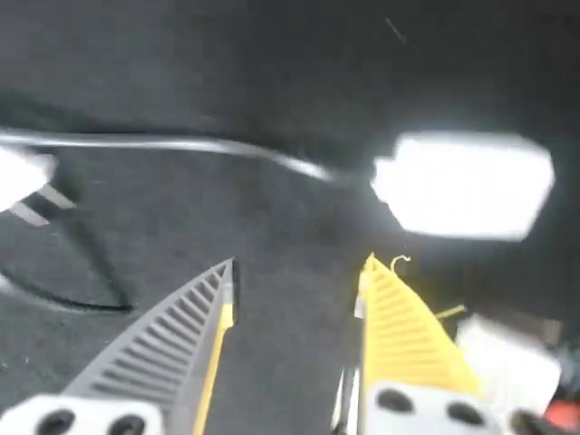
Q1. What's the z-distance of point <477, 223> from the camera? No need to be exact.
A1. 17 centimetres

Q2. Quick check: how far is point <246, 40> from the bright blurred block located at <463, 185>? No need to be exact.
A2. 10 centimetres

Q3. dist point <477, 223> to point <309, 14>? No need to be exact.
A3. 11 centimetres

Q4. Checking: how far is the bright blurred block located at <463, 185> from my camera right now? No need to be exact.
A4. 16 centimetres

